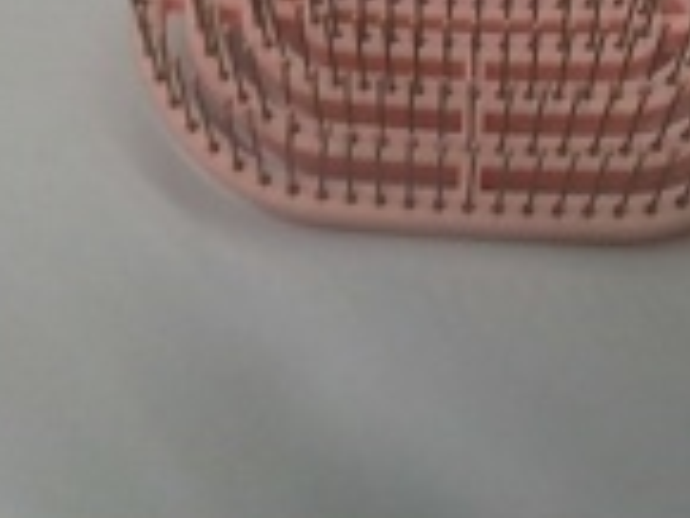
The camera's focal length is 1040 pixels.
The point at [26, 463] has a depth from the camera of 0.16 metres.
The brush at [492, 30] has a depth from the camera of 0.18 metres.
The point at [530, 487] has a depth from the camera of 0.15 metres.
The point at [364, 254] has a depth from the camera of 0.17 metres.
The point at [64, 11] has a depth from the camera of 0.20 metres.
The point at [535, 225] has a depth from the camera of 0.17 metres.
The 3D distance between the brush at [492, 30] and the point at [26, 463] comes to 0.10 metres.
